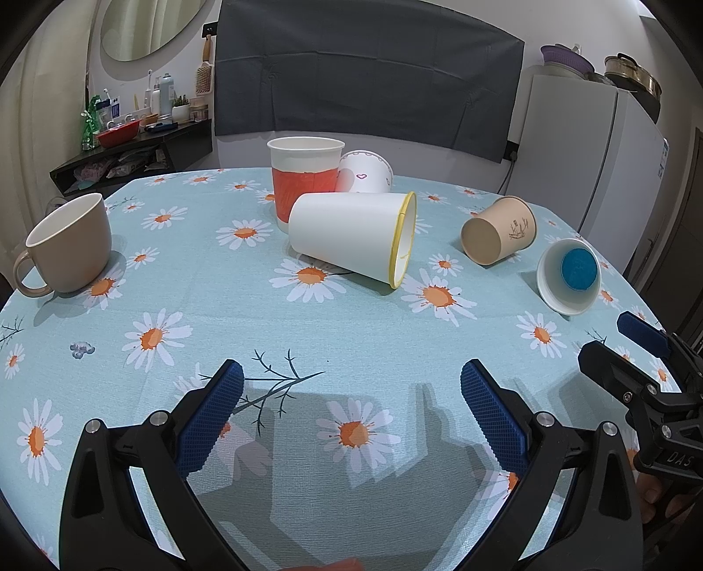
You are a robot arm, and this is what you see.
camera-to-point at <219, 132> distance (mm): 812
which farther the point at <316, 120> or the point at <238, 344>: point at <316, 120>
the point at <183, 394> range from camera (mm): 122
measured depth of the point at <271, 285> (mm): 203
closest to lens, the point at <170, 356> or the point at <220, 175>: point at <170, 356>
real distance the point at <170, 356> to the point at <219, 132> (mm): 993
